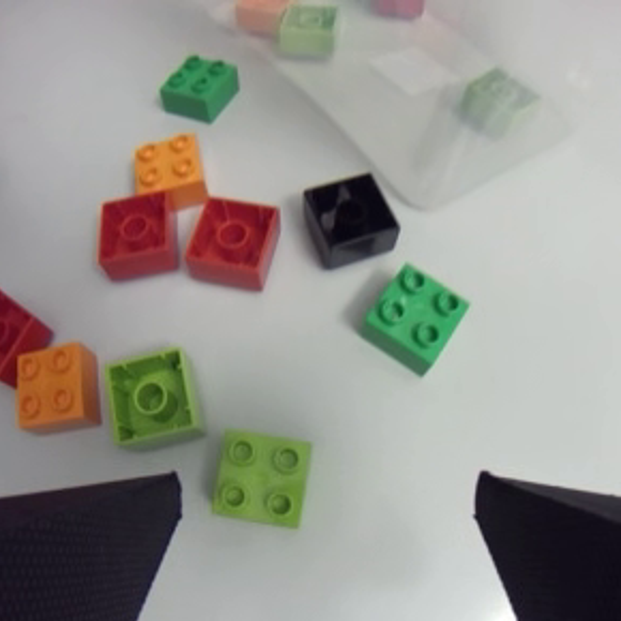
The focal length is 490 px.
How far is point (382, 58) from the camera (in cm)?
16.1
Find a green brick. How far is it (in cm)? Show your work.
Pixel: (416, 313)
Edge pixels: (379, 295), (449, 342)
Size in the image = √((449 - 379)² + (342 - 295)²) = 84 px
True size ≈ 3.2 cm
Distance = focal length · true size / size in the image = 490 · 3.2 / 84 = 18.7 cm
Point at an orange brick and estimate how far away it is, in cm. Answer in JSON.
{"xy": [58, 386], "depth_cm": 17.2}
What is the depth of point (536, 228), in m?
0.23
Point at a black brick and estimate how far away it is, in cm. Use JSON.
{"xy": [350, 215], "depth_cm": 20.1}
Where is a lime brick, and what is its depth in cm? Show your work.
Pixel: (262, 476)
Edge pixels: (216, 470), (305, 486)
Size in the image = √((305 - 216)² + (486 - 470)²) = 90 px
True size ≈ 3.2 cm
Distance = focal length · true size / size in the image = 490 · 3.2 / 90 = 17.4 cm
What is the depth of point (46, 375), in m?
0.17
